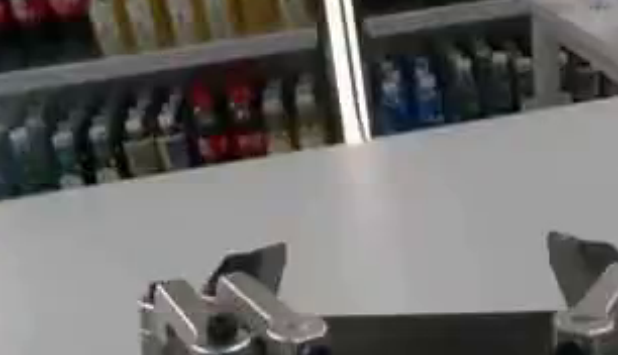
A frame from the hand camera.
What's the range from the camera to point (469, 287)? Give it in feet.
Roughly 1.4 ft
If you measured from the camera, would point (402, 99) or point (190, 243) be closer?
Point (190, 243)
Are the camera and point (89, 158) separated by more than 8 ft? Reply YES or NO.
NO
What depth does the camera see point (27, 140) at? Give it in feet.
Roughly 4.7 ft
